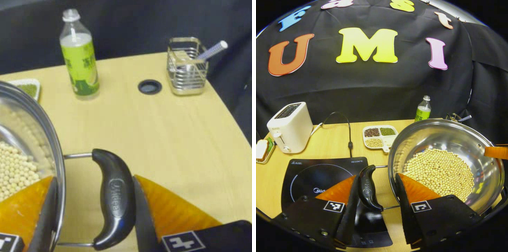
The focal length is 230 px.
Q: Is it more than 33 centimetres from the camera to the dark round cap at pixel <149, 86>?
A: yep
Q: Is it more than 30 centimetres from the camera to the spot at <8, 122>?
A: nope
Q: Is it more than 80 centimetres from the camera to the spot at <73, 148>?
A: nope
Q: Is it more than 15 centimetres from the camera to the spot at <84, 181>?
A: yep
